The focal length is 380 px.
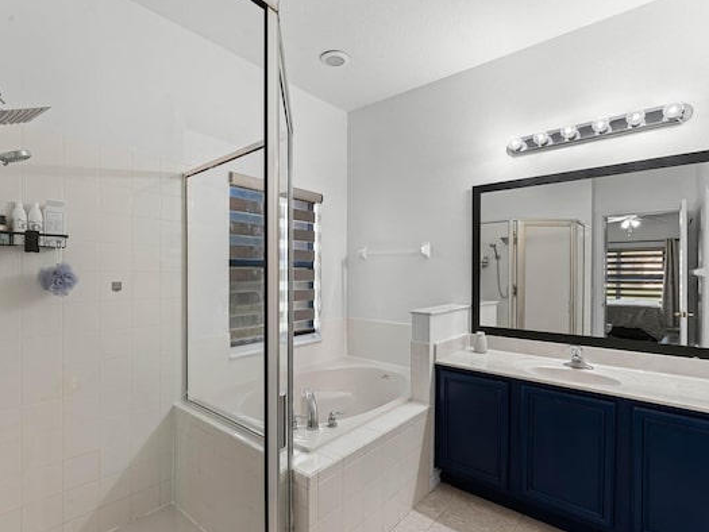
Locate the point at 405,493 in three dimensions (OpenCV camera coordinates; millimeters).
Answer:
(270, 1211, 2018)

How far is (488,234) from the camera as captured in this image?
264 centimetres

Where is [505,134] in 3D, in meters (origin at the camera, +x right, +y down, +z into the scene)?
(1.01, -0.88, 2.60)

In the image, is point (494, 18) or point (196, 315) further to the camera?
point (494, 18)

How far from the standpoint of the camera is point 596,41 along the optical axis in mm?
2269

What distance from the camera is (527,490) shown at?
6.48 feet

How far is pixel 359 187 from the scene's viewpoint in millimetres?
3335

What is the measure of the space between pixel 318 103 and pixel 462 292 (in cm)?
191

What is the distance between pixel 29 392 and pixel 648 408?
237cm

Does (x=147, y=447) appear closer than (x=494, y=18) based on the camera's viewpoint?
Yes

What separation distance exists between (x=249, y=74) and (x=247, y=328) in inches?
35.9

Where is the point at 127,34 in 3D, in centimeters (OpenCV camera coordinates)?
(-92, -94, 152)

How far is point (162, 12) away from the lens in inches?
66.4

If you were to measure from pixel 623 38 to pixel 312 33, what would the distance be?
69.1 inches

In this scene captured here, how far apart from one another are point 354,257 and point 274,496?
231cm

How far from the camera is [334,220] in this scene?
3284 millimetres

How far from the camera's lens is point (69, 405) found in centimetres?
125

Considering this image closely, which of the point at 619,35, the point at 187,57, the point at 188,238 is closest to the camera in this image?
the point at 188,238

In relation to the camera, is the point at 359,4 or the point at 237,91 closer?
the point at 237,91

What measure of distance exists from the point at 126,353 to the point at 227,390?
1.29 feet

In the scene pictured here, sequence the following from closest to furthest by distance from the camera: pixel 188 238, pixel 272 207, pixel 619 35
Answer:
pixel 272 207
pixel 188 238
pixel 619 35

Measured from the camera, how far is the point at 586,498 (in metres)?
1.81

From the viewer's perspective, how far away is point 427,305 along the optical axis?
296 cm
